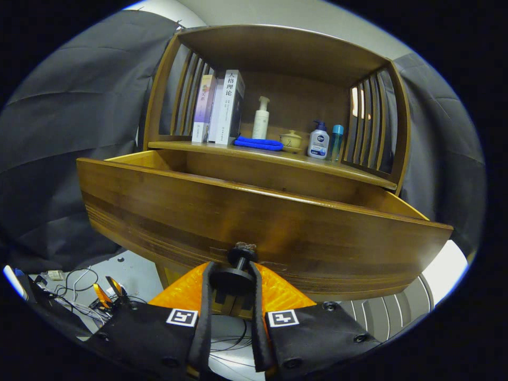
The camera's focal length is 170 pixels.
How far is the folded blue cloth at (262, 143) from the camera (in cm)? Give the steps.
Real size ≈ 13.0 cm
Edges: (234, 140), (283, 146)
Apparent size = √((283 − 234)² + (146 − 140)²) = 49 px
Depth = focal length × real size / apparent size = 170 × 13.0 / 49 = 45.1 cm
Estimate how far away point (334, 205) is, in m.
0.113
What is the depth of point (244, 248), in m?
0.139
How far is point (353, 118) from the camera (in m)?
0.433
